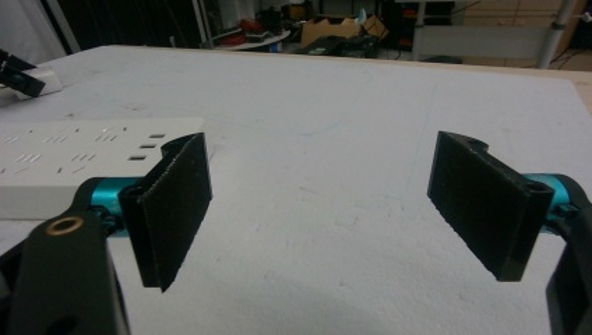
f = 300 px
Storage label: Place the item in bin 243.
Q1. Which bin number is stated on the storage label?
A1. Bin 243

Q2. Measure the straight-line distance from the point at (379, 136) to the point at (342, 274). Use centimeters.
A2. around 13.6 cm

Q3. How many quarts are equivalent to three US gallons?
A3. 12 quarts

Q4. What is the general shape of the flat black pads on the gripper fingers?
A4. The pads are roughly rectangular.

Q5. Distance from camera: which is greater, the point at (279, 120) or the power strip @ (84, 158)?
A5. the point at (279, 120)

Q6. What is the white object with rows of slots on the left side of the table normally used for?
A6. Powering several electrical devices

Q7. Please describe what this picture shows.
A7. The picture shows two black gripper fingers with teal parts above a white tabletop, with a white power strip on the left and a cluttered room in the background.

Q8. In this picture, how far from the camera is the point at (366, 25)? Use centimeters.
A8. around 239.7 cm

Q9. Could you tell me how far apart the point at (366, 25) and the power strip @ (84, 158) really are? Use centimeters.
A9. around 256.6 cm

